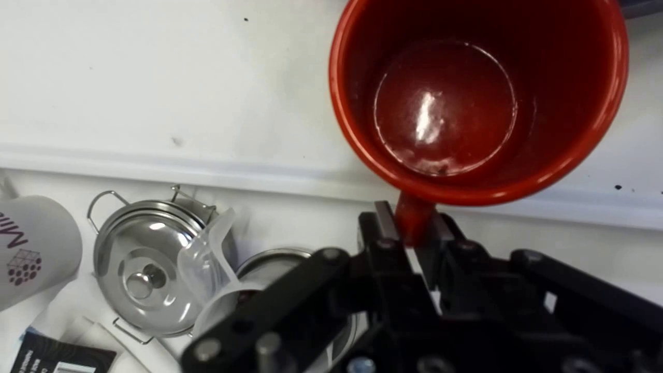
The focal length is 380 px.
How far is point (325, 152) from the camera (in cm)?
27.5
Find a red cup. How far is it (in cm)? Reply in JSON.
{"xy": [445, 109], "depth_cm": 17.3}
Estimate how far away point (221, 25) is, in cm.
27.4
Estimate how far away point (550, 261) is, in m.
0.121
